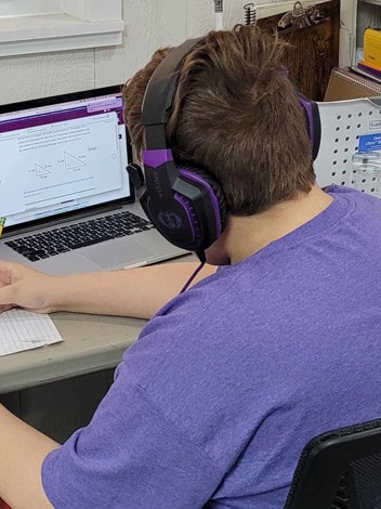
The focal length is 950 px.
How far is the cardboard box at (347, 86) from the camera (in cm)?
201.2
